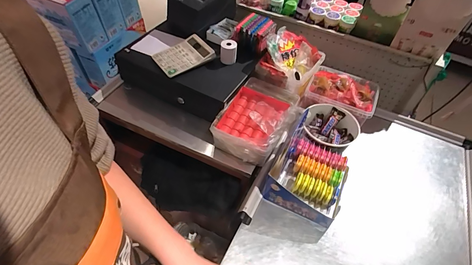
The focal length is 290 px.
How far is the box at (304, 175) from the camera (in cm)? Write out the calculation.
Endpoints: (309, 109), (264, 199)
Physical span ≈ 24.9 cm
Span in the image = √((309 - 264)² + (199 - 109)²) = 101 px
Distance = focal length × physical span / span in the image = 290 × 24.9 / 101 = 71.5 cm
